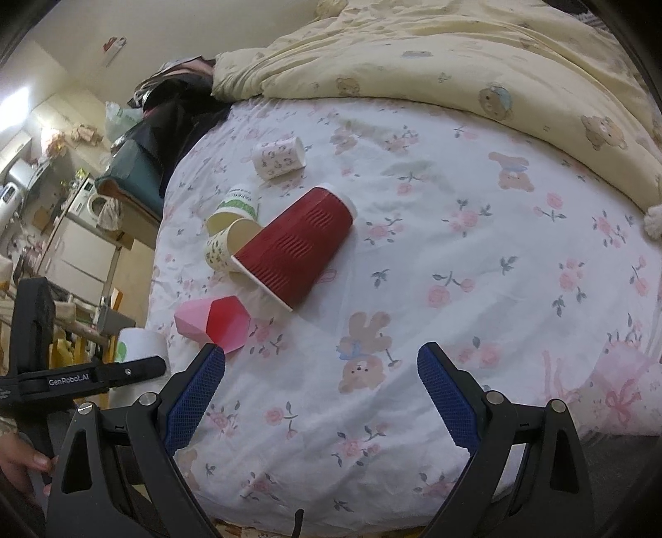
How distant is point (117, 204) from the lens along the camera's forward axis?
685mm

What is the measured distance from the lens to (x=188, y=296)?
1.235 ft

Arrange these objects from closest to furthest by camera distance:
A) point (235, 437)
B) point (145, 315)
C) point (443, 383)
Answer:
point (443, 383) < point (235, 437) < point (145, 315)

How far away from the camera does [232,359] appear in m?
0.287

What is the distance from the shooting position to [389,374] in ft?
0.670

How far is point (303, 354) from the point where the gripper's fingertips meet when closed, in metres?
0.134

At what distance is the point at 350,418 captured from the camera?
0.198 m

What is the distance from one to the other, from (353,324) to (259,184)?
12.37 inches

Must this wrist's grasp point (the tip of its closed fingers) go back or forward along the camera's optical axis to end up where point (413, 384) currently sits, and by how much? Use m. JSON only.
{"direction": "forward", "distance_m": 0.058}

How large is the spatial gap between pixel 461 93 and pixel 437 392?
36.6 cm

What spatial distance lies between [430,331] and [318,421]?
5.15 inches

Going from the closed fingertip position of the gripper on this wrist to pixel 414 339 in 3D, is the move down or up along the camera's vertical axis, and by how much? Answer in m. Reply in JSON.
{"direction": "down", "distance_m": 0.020}

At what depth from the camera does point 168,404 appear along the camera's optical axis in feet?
0.221

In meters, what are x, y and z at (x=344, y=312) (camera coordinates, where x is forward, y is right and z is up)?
(0.255, 0.024, -0.038)

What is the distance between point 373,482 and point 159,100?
1.408 metres

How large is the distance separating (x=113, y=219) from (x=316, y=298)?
35.97 inches

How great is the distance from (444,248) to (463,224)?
3.5 centimetres

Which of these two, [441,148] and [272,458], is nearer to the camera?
[272,458]

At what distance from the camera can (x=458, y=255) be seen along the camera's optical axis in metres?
0.222

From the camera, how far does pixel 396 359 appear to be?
20.9 centimetres

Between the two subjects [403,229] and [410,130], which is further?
[410,130]

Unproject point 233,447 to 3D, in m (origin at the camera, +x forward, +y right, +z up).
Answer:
(0.224, -0.097, -0.191)

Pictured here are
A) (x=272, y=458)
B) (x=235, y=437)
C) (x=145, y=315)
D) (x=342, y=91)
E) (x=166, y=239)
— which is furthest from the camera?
(x=145, y=315)

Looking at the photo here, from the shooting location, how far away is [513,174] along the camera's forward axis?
0.213 metres

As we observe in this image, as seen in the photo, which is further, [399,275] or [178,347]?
[178,347]

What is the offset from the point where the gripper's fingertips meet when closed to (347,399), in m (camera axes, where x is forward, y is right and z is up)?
(0.080, 0.023, -0.075)

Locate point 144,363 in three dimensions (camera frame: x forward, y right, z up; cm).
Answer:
(16.2, -14.3, -7.1)
